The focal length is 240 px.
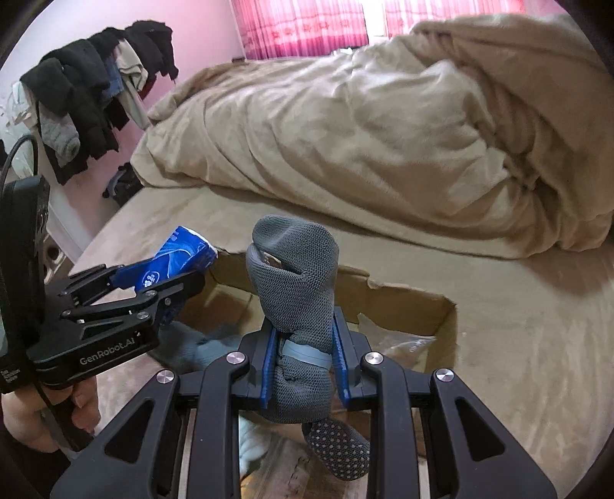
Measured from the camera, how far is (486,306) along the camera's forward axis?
208 millimetres

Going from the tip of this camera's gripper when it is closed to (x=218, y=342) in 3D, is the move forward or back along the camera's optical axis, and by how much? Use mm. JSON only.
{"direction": "forward", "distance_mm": 36}

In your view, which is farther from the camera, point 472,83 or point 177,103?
point 177,103

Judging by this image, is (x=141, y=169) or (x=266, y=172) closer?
(x=266, y=172)

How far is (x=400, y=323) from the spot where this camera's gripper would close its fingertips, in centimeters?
10.9

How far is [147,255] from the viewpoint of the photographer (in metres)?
0.35

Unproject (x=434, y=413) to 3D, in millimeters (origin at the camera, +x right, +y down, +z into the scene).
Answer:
(42, 51, 53)

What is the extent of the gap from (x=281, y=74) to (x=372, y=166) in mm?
381

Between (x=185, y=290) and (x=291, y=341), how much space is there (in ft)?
0.32

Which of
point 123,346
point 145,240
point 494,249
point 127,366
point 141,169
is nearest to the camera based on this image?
point 123,346

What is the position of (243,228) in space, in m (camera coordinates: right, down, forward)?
(-0.091, -0.035, 0.354)

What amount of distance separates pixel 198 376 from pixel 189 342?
0.10 meters

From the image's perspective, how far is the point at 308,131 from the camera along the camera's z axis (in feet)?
0.93

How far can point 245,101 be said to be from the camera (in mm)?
340

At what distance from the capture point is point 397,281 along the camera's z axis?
254 millimetres

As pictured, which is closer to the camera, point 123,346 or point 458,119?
point 123,346

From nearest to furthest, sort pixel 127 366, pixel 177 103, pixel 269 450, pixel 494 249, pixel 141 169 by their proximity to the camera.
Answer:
1. pixel 269 450
2. pixel 127 366
3. pixel 494 249
4. pixel 177 103
5. pixel 141 169

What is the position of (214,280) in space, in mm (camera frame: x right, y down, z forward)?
(-107, 35, 269)

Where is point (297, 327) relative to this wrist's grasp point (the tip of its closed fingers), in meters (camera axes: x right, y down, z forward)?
(-0.003, -0.003, -0.030)

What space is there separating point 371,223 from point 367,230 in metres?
0.02

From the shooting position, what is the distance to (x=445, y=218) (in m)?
0.25

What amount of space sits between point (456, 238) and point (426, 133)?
0.471 feet

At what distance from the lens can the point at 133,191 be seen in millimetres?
1112

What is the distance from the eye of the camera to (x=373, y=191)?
0.27 metres

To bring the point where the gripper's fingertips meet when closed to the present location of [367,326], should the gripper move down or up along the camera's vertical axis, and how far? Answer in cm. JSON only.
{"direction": "down", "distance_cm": 2.6}

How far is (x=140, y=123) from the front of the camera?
3.578ft

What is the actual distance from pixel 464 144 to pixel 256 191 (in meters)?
0.32
